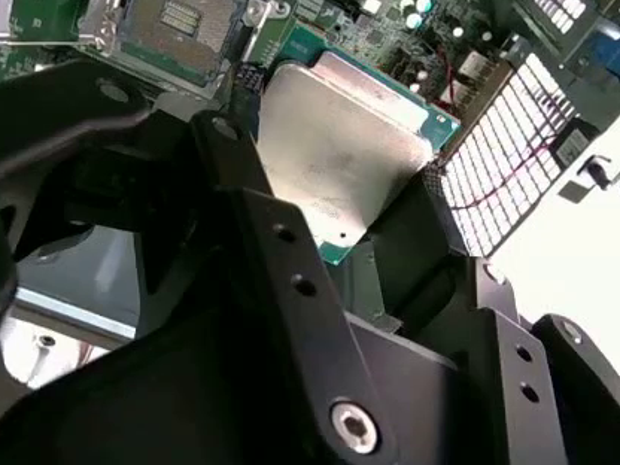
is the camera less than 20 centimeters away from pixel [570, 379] Yes.
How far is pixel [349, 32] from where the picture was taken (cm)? 32.5 centimeters.
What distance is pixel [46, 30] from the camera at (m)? 0.327 meters.
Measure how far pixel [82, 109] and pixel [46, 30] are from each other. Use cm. 27.2 centimeters.
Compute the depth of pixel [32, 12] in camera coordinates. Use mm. 322 millimeters.
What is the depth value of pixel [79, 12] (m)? 0.322 meters.
